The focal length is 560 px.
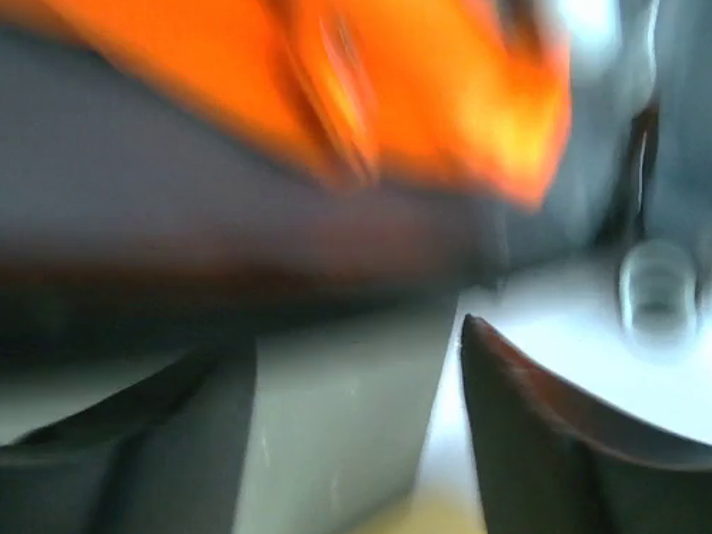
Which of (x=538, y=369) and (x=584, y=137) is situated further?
(x=584, y=137)

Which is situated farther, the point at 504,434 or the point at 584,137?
the point at 584,137

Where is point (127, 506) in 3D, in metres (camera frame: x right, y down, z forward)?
(-0.028, 0.029, 0.070)

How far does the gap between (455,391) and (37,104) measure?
372 mm

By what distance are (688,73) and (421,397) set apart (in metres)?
0.272

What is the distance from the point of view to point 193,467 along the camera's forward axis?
0.094 metres

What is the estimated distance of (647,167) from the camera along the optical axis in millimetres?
315

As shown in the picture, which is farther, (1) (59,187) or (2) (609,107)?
(2) (609,107)

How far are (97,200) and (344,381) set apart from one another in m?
0.186

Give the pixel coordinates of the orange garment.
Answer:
(346, 64)

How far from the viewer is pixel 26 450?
0.067 metres

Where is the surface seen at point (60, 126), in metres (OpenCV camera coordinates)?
(-0.081, -0.039, 0.154)

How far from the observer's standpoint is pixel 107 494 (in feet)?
0.211

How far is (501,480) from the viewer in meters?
0.108

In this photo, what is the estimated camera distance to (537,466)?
86mm

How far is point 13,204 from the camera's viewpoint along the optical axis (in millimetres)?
150

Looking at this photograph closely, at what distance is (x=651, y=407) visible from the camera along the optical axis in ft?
1.250

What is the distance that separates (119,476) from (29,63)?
0.122 meters
